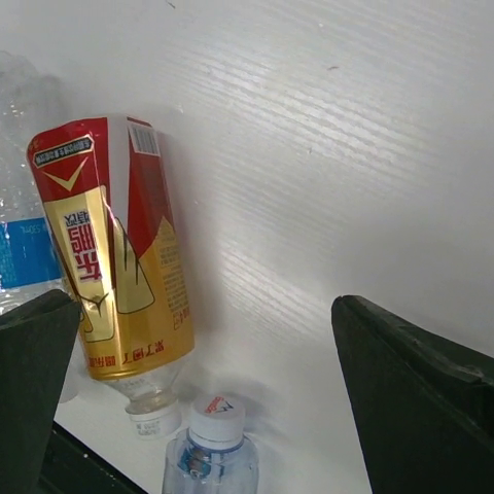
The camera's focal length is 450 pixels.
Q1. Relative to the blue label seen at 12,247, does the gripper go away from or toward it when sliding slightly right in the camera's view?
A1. away from

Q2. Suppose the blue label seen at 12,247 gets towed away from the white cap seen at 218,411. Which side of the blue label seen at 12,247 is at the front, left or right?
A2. left

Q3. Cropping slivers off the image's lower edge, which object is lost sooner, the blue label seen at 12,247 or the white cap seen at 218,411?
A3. the white cap

